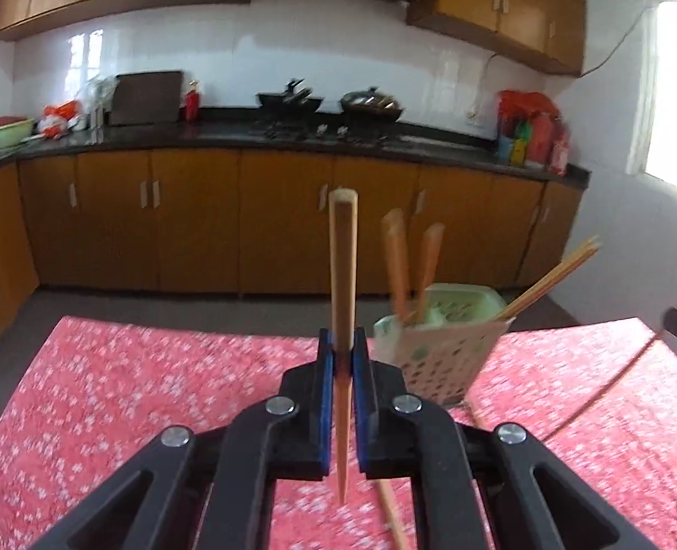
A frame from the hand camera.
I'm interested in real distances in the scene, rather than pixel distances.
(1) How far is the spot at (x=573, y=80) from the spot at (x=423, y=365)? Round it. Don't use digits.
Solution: two hundred thirty-seven centimetres
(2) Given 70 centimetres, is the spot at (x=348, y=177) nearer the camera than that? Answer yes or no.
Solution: no
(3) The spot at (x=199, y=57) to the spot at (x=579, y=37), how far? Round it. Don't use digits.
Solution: two hundred thirty-three centimetres
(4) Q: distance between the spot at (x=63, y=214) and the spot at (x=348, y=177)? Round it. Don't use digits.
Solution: one hundred thirty-five centimetres
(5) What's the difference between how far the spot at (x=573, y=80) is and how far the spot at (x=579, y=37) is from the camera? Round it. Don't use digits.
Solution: twenty-three centimetres
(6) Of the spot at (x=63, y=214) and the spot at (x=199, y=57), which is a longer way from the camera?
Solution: the spot at (x=199, y=57)
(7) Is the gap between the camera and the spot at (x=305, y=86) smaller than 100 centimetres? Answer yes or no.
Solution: no
